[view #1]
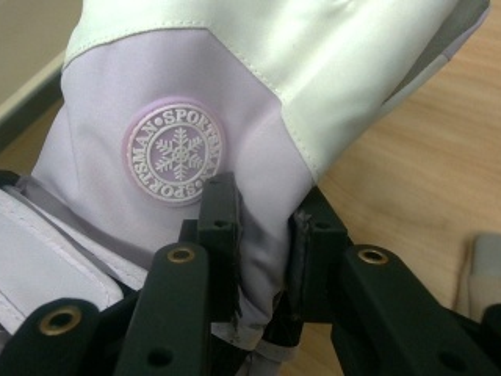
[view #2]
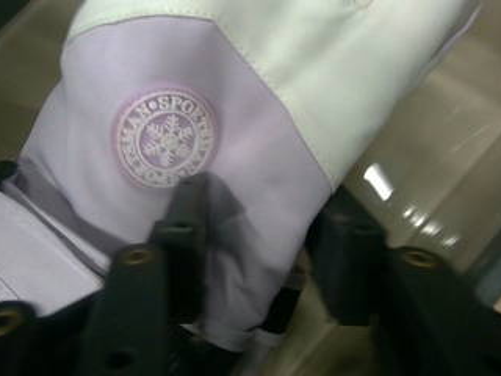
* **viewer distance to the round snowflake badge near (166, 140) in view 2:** 8.7 cm
